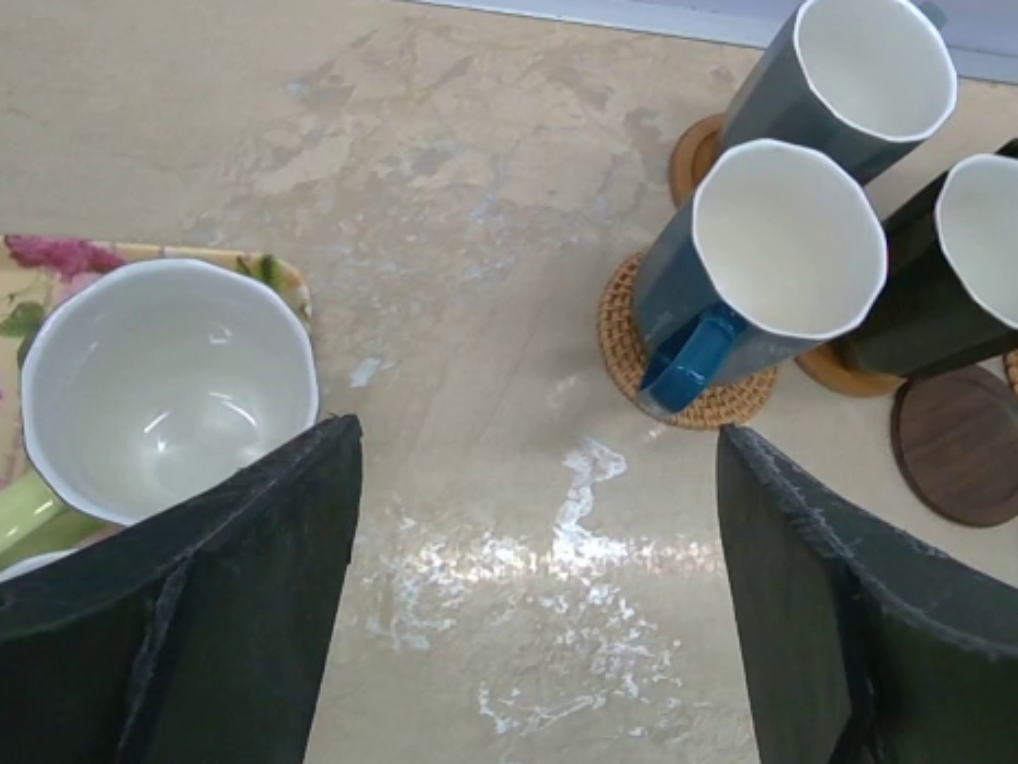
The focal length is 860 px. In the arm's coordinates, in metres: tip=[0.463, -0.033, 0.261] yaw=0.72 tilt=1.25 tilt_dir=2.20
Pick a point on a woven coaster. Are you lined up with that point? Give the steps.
Woven coaster: pixel (725, 405)
Spot straight below the gripper: (417, 569)
Offset right in the picture ≈ 0.144 m
Offset up in the picture ≈ 0.081 m
Picture right, in the arm's axes = (cos(yaw), sin(yaw)) = (cos(0.72), sin(0.72)) = (0.752, 0.659)
Picture up, in the arm's axes = (-sin(yaw), cos(yaw)) = (-0.659, 0.752)
Move = offset right × picture right + offset up × picture up = 0.144 × (0.752, 0.659) + 0.081 × (-0.659, 0.752) = (0.055, 0.156) m
Goal = tip + move = (0.463, -0.033) + (0.055, 0.156) = (0.518, 0.123) m
Length of the move = √(0.055² + 0.156²) = 0.165 m
Lined up (within 0.02 m)? 0.165 ≥ 0.02, so no
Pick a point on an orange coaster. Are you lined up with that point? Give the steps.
Orange coaster: pixel (698, 145)
Spot straight below the gripper: (417, 569)
Offset right in the picture ≈ 0.137 m
Offset up in the picture ≈ 0.226 m
Picture right, in the arm's axes = (cos(yaw), sin(yaw)) = (cos(0.72), sin(0.72)) = (0.752, 0.659)
Picture up, in the arm's axes = (-sin(yaw), cos(yaw)) = (-0.659, 0.752)
Move = offset right × picture right + offset up × picture up = 0.137 × (0.752, 0.659) + 0.226 × (-0.659, 0.752) = (-0.046, 0.260) m
Goal = tip + move = (0.463, -0.033) + (-0.046, 0.260) = (0.417, 0.227) m
Length of the move = √((-0.046)² + 0.260²) = 0.264 m
Lined up (within 0.02 m)? 0.264 ≥ 0.02, so no
